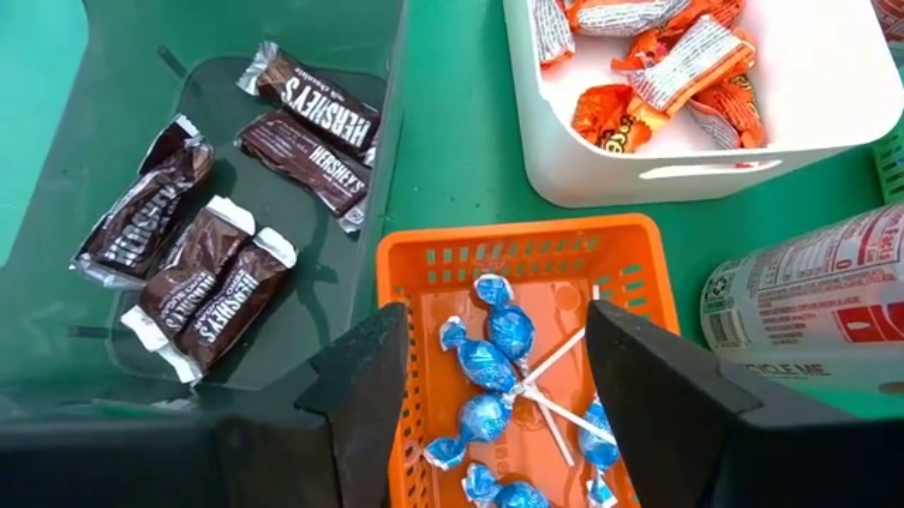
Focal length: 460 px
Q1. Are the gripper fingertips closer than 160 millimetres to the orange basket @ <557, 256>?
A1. yes

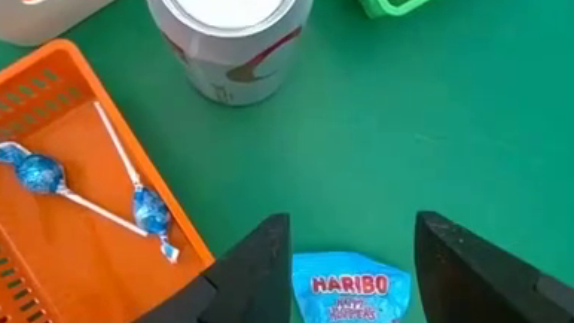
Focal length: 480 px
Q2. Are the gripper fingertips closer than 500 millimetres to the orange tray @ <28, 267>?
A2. yes

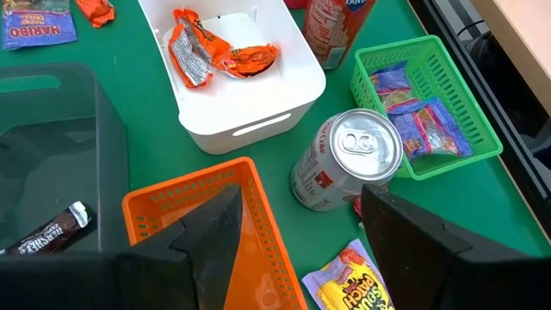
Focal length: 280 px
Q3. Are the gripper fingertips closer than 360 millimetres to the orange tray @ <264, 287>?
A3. yes

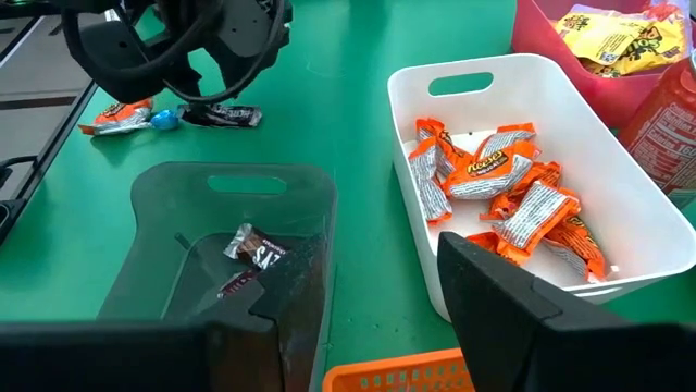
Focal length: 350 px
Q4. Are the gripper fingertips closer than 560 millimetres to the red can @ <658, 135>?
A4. yes

